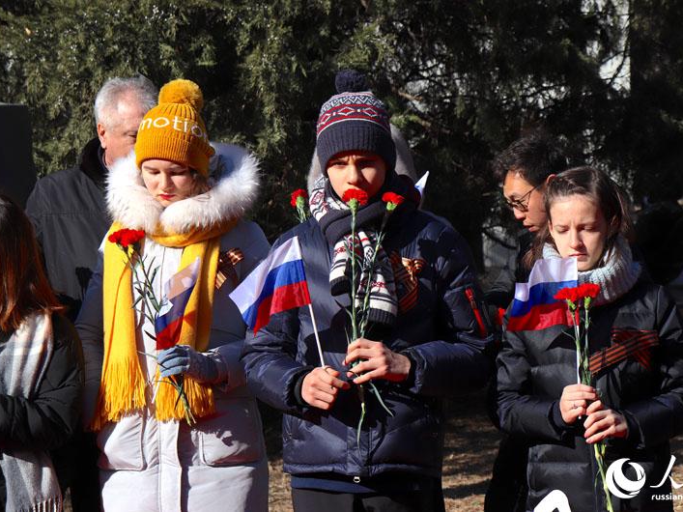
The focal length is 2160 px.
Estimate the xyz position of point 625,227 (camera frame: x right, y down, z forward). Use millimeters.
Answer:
(925, -93, 7040)

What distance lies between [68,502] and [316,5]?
3.63 metres

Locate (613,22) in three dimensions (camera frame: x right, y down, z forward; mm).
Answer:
(2005, -1717, 15905)

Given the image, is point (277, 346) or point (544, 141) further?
point (544, 141)

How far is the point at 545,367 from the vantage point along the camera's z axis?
6.84m

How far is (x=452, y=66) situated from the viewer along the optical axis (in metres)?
15.2

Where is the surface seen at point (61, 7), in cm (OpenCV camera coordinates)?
(-174, -154, 1343)

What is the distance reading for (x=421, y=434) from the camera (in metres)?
6.32

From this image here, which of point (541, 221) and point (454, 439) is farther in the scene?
point (454, 439)

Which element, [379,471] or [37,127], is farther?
[37,127]

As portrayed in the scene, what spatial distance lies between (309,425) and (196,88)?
1680 millimetres

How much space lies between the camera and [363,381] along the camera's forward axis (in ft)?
19.8

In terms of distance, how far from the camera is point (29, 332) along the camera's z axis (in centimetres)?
680

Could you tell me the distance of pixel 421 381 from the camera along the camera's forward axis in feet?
20.1

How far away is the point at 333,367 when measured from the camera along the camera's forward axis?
6.47 meters

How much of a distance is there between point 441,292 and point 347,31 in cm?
773

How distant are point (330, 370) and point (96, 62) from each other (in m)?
7.43

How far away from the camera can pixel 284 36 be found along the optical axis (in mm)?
13362

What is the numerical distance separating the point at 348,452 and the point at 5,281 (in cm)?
133

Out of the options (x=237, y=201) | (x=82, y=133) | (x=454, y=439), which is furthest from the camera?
(x=454, y=439)

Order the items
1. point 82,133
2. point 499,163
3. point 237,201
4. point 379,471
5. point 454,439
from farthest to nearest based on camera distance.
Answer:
point 454,439 > point 82,133 > point 499,163 > point 237,201 > point 379,471

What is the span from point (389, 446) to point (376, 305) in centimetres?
41

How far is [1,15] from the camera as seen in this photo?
14.3 meters
